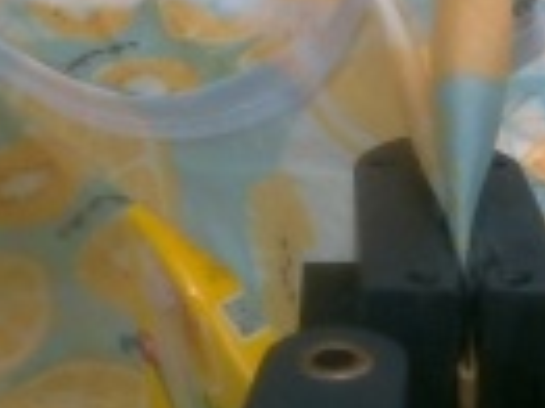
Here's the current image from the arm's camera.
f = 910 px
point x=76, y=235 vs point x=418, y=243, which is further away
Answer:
Point x=76, y=235.
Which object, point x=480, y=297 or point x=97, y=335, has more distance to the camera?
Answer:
Point x=97, y=335.
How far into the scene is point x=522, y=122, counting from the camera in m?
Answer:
0.359 meters.
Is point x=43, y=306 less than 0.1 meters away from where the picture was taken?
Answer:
No.
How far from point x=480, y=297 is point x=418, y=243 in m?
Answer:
0.009 meters.
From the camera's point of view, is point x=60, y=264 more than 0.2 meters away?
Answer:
Yes.
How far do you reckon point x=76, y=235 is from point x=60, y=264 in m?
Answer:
0.012 meters.
